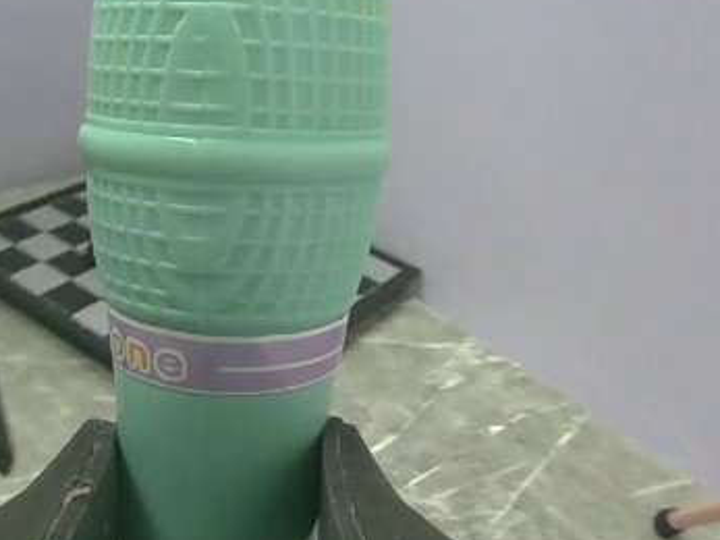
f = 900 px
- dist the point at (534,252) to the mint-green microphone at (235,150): 0.69 m
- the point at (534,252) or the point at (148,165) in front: the point at (148,165)
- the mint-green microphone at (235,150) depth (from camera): 0.11 m
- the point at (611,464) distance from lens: 0.72 m
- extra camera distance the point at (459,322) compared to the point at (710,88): 0.17 m
